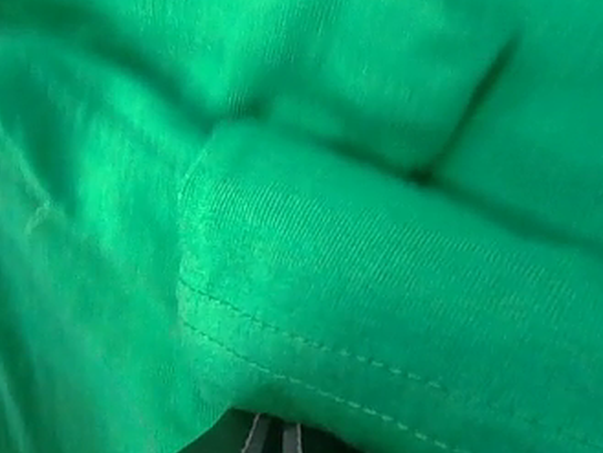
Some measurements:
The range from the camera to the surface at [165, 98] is 0.142 meters.
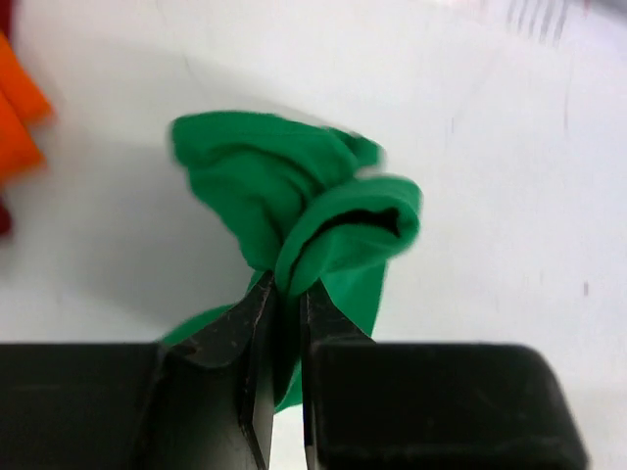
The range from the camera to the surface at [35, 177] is 0.249 meters.
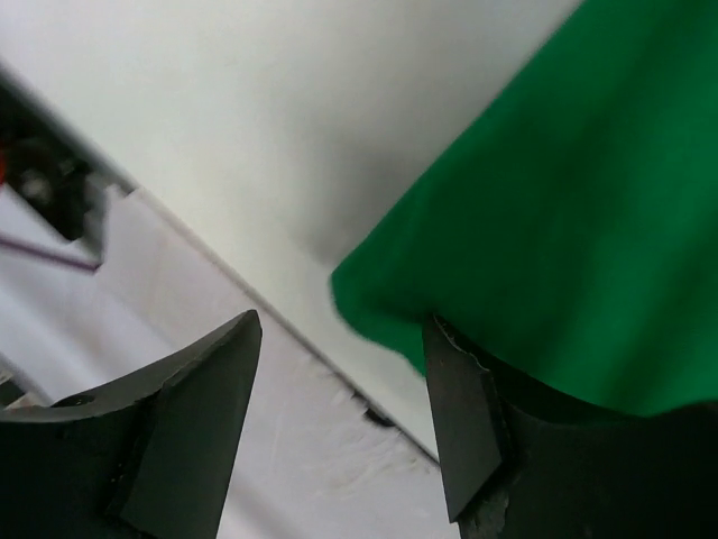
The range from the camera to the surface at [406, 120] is 0.124 meters.
